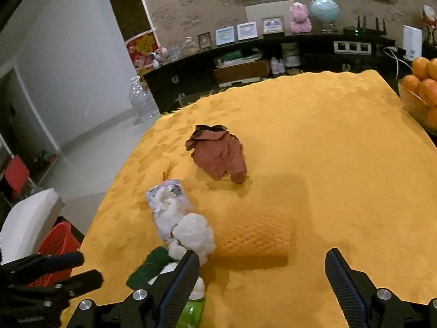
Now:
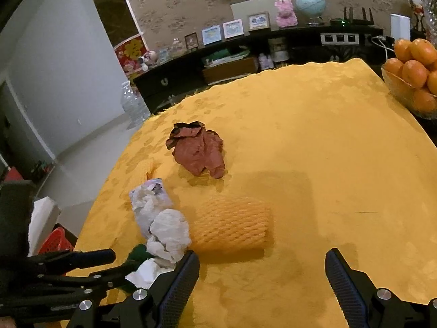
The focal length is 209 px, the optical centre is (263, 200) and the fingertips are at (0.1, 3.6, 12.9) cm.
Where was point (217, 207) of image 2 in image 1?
[241, 213]
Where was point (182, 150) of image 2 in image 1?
[203, 153]
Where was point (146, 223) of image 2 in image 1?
[167, 226]
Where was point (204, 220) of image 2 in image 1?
[228, 226]
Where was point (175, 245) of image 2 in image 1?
[200, 250]
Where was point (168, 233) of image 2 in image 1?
[193, 238]
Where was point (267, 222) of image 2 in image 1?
[291, 232]
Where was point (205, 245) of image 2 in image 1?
[229, 251]
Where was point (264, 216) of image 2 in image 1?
[288, 225]
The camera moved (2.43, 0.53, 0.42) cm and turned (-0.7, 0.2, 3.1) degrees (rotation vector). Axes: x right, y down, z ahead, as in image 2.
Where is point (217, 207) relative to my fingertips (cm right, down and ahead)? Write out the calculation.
Match in image 1: (241, 213)
Lens distortion: small
Corrected for the turn = (241, 213) rotated by (0.7, -0.2, -3.1) degrees = (241, 212)
Parallax in x = 241 - 217 = 24 px
Pixels from centre = 241 - 263 = -22 px
Depth = (focal length * move right - pixels from centre * move ahead) / parallax = (209 * 2.43 - (-22) * 0.42) / 24 = (507.87 - (-9.24)) / 24 = 517.11 / 24 = 21.5 cm
Right of the camera = (x - centre x) * depth / focal length = (217 - 263) * 21.5 / 209 = -4.7 cm
Down from the camera = (y - centre y) * depth / focal length = (207 - 200) * 21.5 / 209 = 0.7 cm
Offset = (right, down, depth) - fingertips = (-4.7, 0.7, 21.5) - (0.1, 3.6, 12.9) = (-4.8, -2.9, 8.6) cm
Is that point where the fingertips would close? no
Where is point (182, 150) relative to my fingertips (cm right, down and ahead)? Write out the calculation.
Match in image 1: (203, 153)
Lens distortion: too large to triangulate
Estimated depth ≈ 26.7 cm
Right of the camera ≈ -11.1 cm
Down from the camera ≈ -6.9 cm
Offset = (right, down, depth) - fingertips = (-11.1, -6.9, 26.7) - (0.1, 3.6, 12.9) = (-11.2, -10.5, 13.8) cm
Is that point where the fingertips would close? no
